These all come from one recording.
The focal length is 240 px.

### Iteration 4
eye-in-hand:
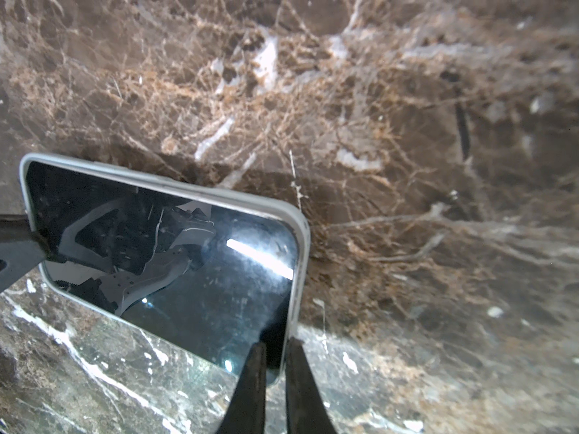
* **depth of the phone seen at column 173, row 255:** 0.100 m
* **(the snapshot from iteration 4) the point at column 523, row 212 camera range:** 0.080 m

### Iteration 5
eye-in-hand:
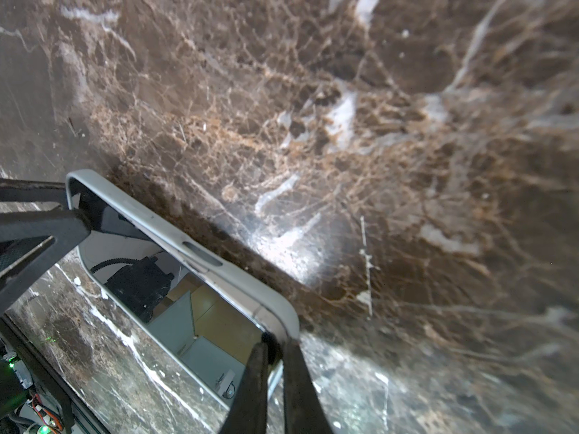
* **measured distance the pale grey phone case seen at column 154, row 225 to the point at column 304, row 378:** 0.087 m
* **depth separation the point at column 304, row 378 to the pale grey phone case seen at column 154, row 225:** 0.037 m
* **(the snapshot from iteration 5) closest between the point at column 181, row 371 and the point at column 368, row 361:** the point at column 368, row 361
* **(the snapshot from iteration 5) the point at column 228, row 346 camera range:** 0.123 m
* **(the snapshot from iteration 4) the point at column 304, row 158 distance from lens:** 0.092 m
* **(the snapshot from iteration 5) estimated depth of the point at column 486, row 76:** 0.062 m
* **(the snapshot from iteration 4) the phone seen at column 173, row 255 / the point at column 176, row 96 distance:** 0.062 m
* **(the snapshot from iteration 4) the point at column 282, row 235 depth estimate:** 0.085 m
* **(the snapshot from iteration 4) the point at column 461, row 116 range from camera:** 0.078 m
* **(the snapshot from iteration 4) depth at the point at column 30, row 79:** 0.115 m
